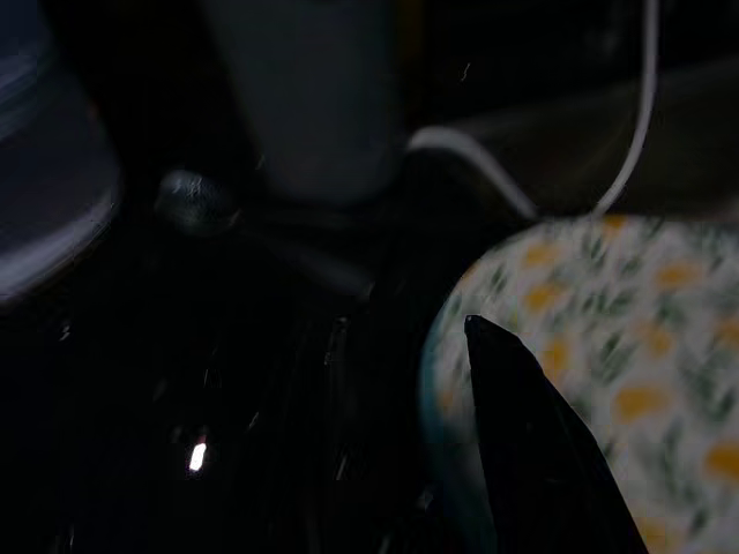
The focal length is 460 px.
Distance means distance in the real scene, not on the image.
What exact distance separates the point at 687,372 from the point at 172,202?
0.32 meters

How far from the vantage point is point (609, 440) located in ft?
0.58

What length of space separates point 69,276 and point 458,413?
0.854 ft

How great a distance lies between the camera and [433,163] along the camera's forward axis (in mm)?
368

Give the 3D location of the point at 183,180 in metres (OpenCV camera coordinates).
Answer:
(-0.134, -0.070, 0.329)

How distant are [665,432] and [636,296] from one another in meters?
0.07

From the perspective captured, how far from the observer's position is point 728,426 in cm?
17.8

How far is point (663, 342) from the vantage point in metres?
0.21

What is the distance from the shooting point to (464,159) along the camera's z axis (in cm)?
39.9

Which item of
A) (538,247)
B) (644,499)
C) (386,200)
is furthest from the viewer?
(386,200)

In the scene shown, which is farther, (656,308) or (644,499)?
(656,308)

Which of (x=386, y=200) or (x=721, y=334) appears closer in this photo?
(x=721, y=334)

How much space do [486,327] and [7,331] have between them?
0.946ft

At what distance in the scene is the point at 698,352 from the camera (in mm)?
202

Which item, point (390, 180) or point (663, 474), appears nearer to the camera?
point (663, 474)

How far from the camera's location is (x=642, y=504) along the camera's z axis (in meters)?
0.16

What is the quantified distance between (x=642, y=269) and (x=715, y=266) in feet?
0.12

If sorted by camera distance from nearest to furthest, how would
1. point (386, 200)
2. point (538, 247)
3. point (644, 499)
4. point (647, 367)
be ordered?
point (644, 499) < point (647, 367) < point (538, 247) < point (386, 200)

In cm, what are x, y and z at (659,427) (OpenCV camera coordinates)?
(11.6, 6.0, 18.0)

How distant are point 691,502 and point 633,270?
0.382 ft

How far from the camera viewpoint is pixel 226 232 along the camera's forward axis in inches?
12.11

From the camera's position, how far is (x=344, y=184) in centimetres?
31.3

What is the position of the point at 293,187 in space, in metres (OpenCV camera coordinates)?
(-0.052, -0.063, 0.318)
